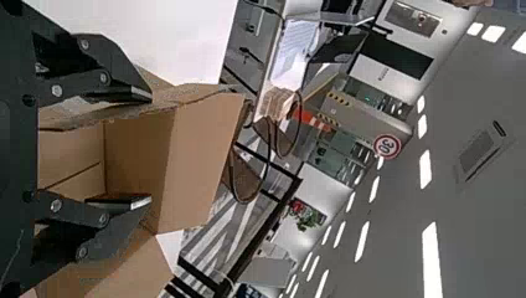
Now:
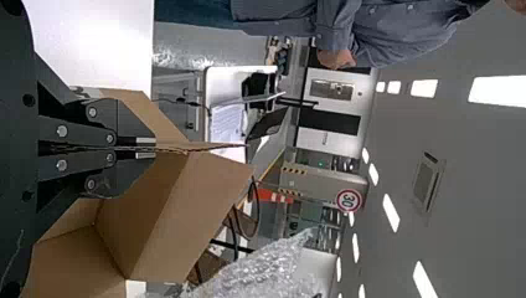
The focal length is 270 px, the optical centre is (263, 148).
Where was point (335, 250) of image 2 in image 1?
[353, 184]
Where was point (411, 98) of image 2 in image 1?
[509, 52]
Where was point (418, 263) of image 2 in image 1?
[433, 224]
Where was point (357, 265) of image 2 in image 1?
[370, 204]
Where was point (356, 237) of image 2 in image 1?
[378, 180]
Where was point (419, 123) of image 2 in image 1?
[504, 86]
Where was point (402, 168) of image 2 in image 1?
[458, 129]
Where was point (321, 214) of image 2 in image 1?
[352, 148]
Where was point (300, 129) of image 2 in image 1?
[360, 57]
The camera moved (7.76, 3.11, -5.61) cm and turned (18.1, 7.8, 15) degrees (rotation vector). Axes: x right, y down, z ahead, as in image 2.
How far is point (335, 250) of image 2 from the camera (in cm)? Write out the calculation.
Same point in image 1: (353, 184)
Lens distortion: small
Corrected for the turn = (353, 184) rotated by (-18.1, -7.8, -15) degrees = (337, 252)
Disparity in x = 337 - 335 = 2 px, too small to triangulate
Depth by eye ≈ 993.0 cm
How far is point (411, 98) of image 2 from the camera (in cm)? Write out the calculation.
Same point in image 1: (509, 52)
Lens distortion: small
Corrected for the turn = (509, 52) rotated by (-18.1, -7.8, -15) degrees = (416, 100)
Disparity in x = 416 - 411 = 5 px, too small to triangulate
Depth by eye ≈ 526.5 cm
